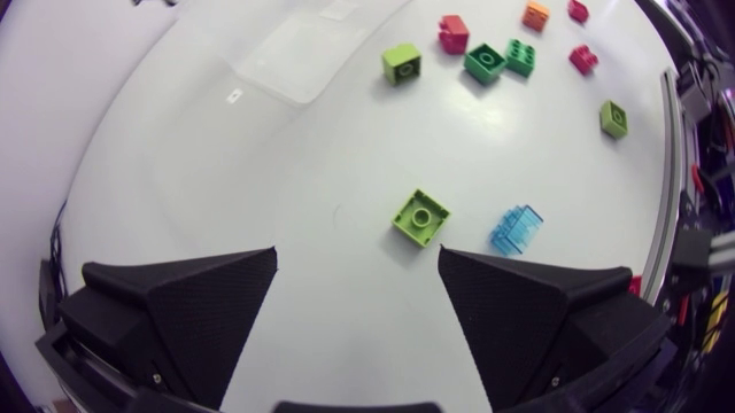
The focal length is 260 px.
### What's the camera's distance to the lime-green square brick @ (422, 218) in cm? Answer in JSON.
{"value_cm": 19.6}

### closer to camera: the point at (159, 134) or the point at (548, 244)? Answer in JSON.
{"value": "point at (548, 244)"}

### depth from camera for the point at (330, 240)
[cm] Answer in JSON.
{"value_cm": 20.7}

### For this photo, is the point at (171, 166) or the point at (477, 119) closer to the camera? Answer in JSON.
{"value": "point at (477, 119)"}

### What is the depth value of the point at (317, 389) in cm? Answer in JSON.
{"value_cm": 17.4}

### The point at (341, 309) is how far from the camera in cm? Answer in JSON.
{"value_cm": 19.1}

